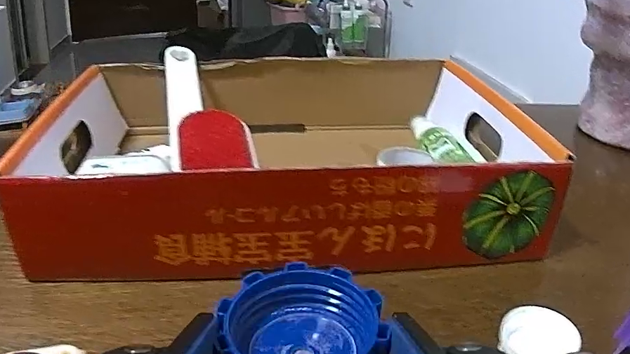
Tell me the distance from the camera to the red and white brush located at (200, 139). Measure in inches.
~13.5 inches
